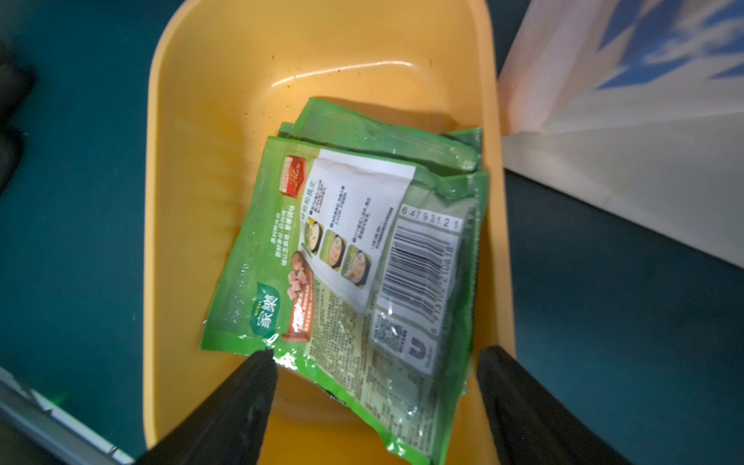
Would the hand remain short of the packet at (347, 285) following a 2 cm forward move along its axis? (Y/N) Y
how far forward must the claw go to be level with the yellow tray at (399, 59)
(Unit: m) About 0.138 m
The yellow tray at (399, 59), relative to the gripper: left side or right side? Right
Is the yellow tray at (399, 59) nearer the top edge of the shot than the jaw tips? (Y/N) Y
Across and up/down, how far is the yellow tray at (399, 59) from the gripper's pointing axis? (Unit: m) 0.017 m right, then 0.101 m up
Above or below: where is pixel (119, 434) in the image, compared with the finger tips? Below
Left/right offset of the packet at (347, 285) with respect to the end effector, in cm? 1.3 cm left
